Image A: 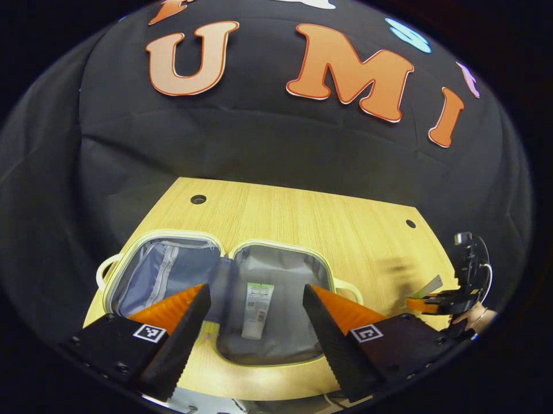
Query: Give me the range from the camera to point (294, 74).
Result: 37.9cm, roughly.
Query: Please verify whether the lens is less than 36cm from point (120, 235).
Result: no
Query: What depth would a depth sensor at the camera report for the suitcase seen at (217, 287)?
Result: Somewhere near 30.2cm.
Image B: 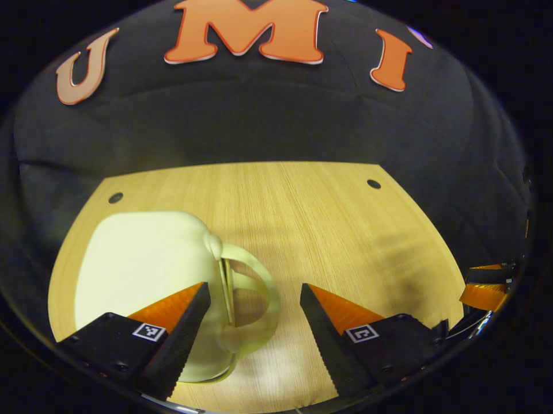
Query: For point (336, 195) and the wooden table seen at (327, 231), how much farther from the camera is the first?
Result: Point (336, 195) is 11.0cm farther back.
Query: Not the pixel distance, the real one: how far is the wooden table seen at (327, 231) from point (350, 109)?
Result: Best guess: 43.8cm.
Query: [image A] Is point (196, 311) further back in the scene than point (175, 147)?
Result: no
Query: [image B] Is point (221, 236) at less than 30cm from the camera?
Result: no
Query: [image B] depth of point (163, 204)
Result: Approximately 45.9cm.
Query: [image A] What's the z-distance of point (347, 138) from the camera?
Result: The depth is 54.5cm.
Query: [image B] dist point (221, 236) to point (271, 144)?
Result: 36.8cm or so.
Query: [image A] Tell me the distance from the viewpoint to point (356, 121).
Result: Around 48.9cm.
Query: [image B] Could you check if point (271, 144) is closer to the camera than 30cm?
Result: no
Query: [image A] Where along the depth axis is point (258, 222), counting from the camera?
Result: The depth is 58.2cm.
